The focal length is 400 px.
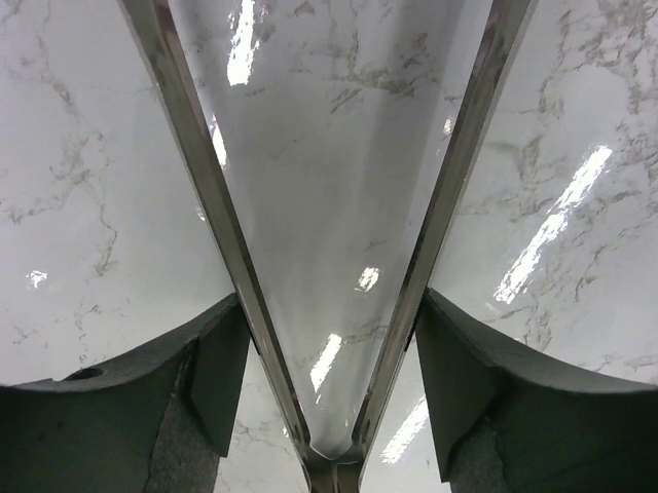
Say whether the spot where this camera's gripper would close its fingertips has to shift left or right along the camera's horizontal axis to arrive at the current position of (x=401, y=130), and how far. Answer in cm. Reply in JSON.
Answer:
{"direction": "right", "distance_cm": 2.2}

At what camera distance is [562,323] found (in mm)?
158

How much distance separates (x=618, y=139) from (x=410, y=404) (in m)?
0.130

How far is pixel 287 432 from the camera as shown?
0.623 feet

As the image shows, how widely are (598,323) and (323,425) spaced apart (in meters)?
0.125

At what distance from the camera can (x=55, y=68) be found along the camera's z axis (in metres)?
0.113

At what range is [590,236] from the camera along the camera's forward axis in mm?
140

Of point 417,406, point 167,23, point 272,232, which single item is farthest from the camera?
point 417,406

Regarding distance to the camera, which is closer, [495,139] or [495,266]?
[495,139]

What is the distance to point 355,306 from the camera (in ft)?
0.505

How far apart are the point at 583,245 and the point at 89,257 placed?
176 mm

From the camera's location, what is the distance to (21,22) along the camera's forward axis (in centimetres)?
10.8

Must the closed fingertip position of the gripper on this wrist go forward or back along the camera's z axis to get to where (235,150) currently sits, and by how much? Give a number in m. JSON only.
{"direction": "back", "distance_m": 0.024}

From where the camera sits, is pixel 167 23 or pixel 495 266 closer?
pixel 167 23

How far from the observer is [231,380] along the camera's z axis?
0.402 ft

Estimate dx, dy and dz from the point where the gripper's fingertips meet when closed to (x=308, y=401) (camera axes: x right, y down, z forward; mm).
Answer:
(-10, 49, 29)

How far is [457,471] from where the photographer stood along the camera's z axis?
100 millimetres

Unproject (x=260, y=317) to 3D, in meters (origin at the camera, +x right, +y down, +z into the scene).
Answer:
(-0.028, 0.027, 0.155)

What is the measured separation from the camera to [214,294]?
151 millimetres

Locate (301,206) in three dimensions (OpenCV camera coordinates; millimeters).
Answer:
(-11, -14, 134)

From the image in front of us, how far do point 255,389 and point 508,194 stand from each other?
129mm

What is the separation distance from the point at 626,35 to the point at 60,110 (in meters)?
0.164

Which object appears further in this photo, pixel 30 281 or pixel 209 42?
pixel 30 281

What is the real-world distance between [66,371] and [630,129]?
22.9 centimetres

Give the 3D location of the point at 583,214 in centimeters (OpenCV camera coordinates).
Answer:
(8.4, -1.2, 13.6)

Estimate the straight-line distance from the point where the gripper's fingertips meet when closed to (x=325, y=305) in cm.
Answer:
0.6

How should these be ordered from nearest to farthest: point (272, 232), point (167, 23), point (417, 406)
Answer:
point (167, 23) → point (272, 232) → point (417, 406)
